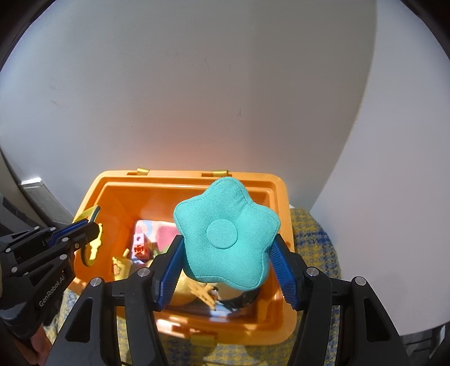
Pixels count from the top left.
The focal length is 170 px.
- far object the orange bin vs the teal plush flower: the orange bin
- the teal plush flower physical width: 3 in
